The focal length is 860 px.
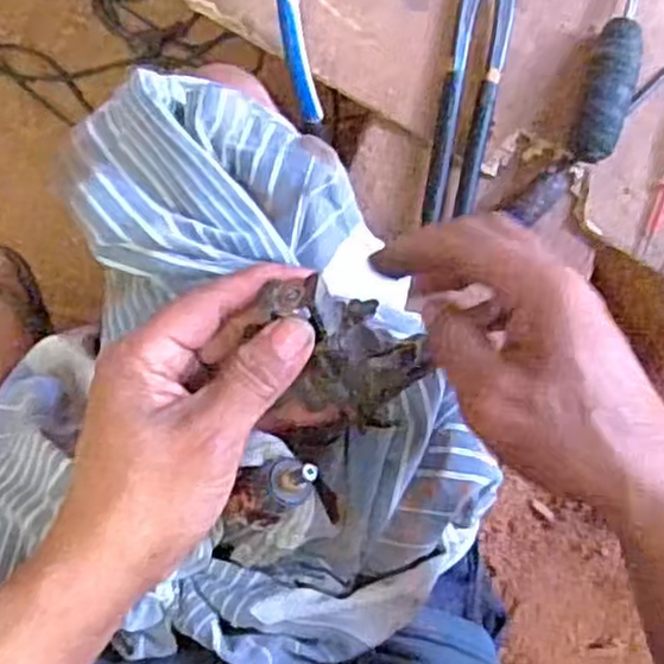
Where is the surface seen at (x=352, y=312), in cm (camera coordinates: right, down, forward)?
(1.0, -0.8, 37.5)

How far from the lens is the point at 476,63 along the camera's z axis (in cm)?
58.7

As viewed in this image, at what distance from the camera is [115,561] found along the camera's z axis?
0.328 meters

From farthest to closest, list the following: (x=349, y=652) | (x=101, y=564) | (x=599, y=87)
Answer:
(x=599, y=87)
(x=349, y=652)
(x=101, y=564)

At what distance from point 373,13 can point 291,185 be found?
17.9cm

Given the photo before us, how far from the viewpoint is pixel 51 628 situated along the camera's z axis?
0.325 m

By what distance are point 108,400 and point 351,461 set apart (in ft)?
0.430

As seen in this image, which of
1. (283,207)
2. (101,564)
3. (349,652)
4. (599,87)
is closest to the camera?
(101,564)

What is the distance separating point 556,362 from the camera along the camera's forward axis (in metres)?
0.323

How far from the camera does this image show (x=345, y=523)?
42.6 cm

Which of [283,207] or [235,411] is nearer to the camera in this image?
[235,411]

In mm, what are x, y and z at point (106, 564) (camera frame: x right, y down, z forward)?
(-84, 88, 327)

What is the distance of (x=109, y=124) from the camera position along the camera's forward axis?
1.699 ft

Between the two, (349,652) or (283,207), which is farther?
(283,207)

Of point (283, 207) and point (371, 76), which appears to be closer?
point (283, 207)

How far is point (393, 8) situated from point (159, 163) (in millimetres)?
216

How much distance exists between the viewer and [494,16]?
1.916 ft

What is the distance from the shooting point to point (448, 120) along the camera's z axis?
58.3cm

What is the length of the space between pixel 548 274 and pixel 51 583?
224 mm

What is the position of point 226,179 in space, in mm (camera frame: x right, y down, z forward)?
(-57, -84, 481)

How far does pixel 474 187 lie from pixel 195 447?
33.1cm

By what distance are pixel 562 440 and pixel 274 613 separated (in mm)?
166

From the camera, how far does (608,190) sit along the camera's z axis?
620mm
